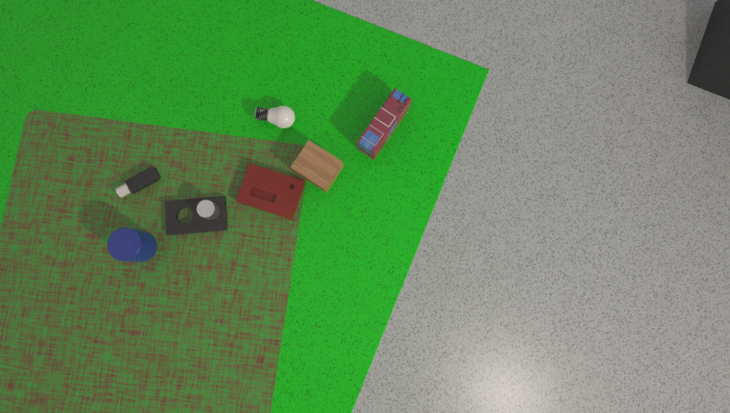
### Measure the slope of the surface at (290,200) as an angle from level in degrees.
about 0 deg

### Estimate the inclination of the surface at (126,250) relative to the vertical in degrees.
about 90 deg

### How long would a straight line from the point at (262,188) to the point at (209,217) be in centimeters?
about 7 centimeters

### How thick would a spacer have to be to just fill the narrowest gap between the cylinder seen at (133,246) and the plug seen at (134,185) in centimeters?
about 5 centimeters

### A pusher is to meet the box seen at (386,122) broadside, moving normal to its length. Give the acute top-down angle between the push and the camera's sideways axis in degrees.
about 34 deg

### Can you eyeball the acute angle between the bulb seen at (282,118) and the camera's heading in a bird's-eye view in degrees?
about 83 deg

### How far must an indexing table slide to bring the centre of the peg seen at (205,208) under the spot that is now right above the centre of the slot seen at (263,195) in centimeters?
about 7 centimeters

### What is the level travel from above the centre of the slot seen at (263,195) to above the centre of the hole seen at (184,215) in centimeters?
about 10 centimeters

